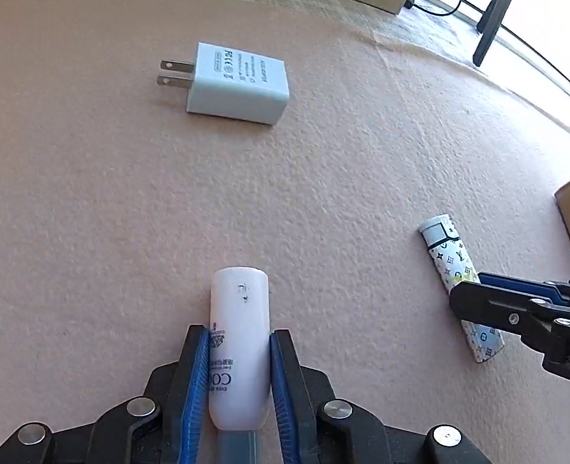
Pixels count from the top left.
The lighter at <452, 250> or the pale pink tube at <240, 347>, farther from camera? Return JSON.
Answer:
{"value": "lighter"}
Tell me the distance between the pink blanket at <0, 193> and the tripod at <502, 3>. (Unit: centimetres) Return JSON.
Answer:
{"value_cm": 52.8}
Tell me the distance from the viewpoint to the white charger plug at <237, 91>. (Unit: centimetres) Return JSON.
Answer:
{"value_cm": 16.0}
Work out whether the pink blanket at <0, 193> or the tripod at <502, 3> is the more distant one. Return JSON.
Answer:
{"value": "tripod"}
Who is nearer to the camera, the spot at pixel <468, 98> or the spot at pixel <58, 287>? Return JSON.
Answer:
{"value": "spot at pixel <58, 287>"}
Tell me the distance from the camera to the spot at pixel <162, 281>. (Unit: centimetres) Return JSON.
Answer:
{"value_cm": 12.9}
